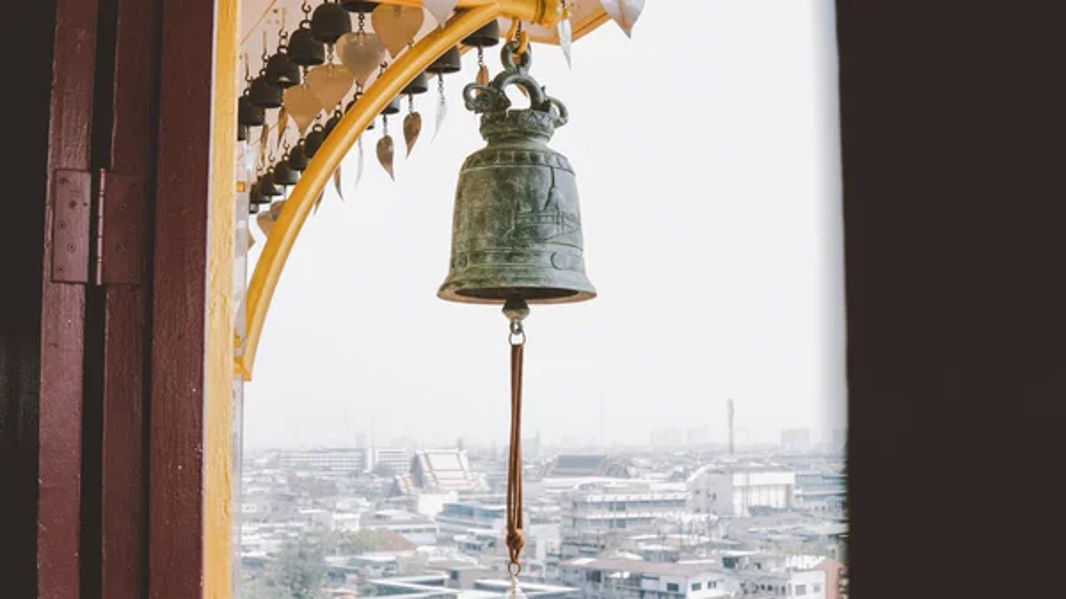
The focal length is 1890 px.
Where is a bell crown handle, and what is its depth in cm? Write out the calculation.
Pixel: (517, 79)
Edges: (468, 84), (565, 107)
Size in the image = sqrt((565 - 468)^2 + (107 - 84)^2) = 100 px
True size ≈ 12.3 cm
Depth = focal length * true size / size in the image = 1890 * 12.3 / 100 = 232.5 cm
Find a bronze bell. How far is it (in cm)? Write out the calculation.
Pixel: (516, 203)
Edges: (512, 43), (517, 299)
Size in the image = sqrt((517 - 512)^2 + (299 - 43)^2) = 256 px
True size ≈ 32.1 cm
Depth = focal length * true size / size in the image = 1890 * 32.1 / 256 = 237.0 cm
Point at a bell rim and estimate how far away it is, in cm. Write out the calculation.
Pixel: (500, 301)
Edges: (437, 295), (596, 297)
Size in the image = sqrt((596 - 437)^2 + (297 - 295)^2) = 159 px
True size ≈ 20.2 cm
Depth = focal length * true size / size in the image = 1890 * 20.2 / 159 = 240.1 cm
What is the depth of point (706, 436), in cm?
282.7
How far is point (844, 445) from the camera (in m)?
1.037
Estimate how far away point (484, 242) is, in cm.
236.7
